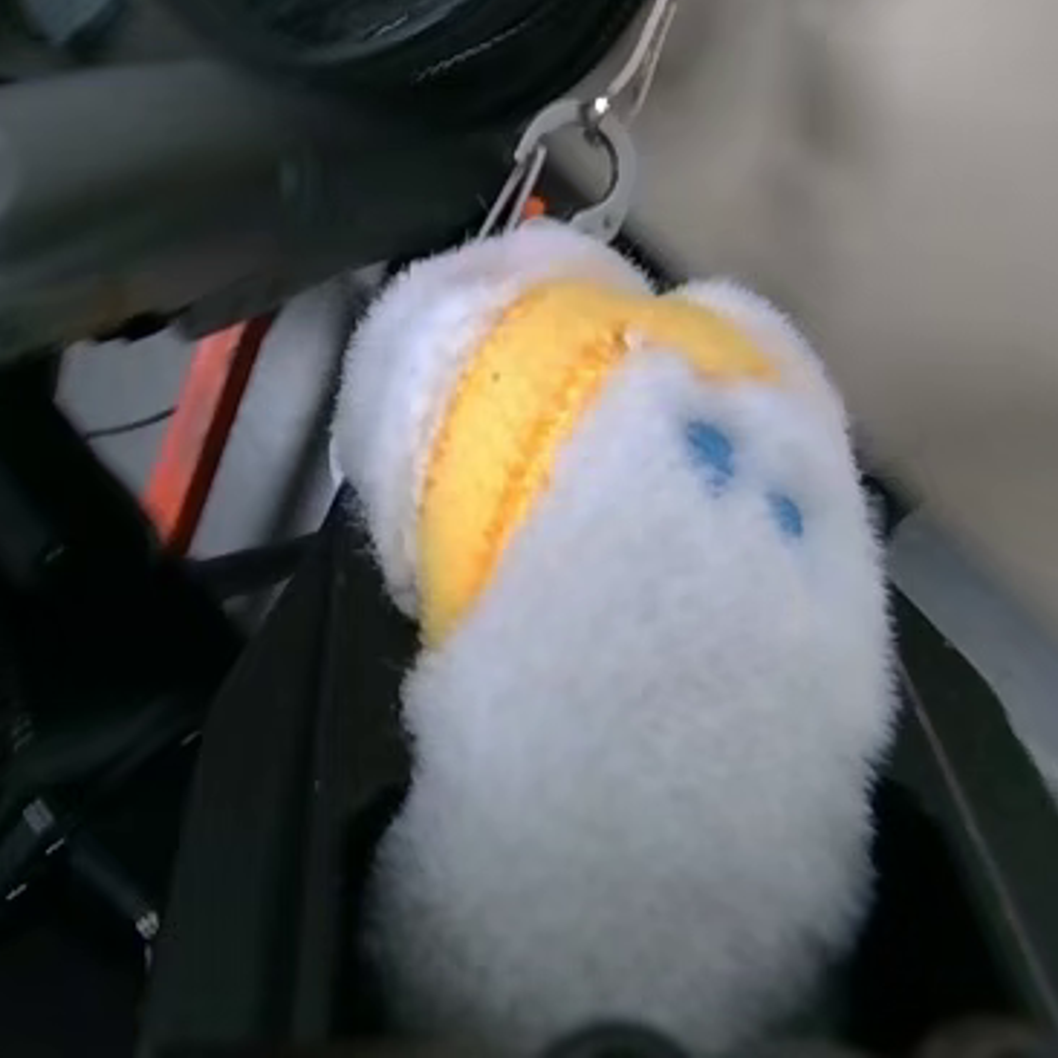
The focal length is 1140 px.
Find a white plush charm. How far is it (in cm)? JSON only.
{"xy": [602, 466], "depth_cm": 6.2}
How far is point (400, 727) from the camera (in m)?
0.064
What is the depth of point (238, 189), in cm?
41.9
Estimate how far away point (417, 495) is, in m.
0.069
